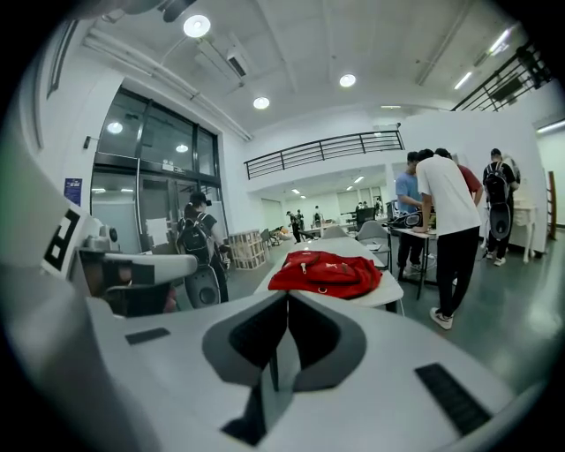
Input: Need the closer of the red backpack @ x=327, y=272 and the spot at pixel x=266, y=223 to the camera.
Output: red backpack @ x=327, y=272
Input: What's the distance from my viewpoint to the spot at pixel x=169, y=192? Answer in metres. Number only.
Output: 2.405
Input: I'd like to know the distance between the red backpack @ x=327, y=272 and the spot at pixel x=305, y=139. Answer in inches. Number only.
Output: 194.4
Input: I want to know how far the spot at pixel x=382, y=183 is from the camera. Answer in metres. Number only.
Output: 4.416
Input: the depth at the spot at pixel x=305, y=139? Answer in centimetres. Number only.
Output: 420.8
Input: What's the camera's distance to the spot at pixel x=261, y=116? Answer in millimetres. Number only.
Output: 4025
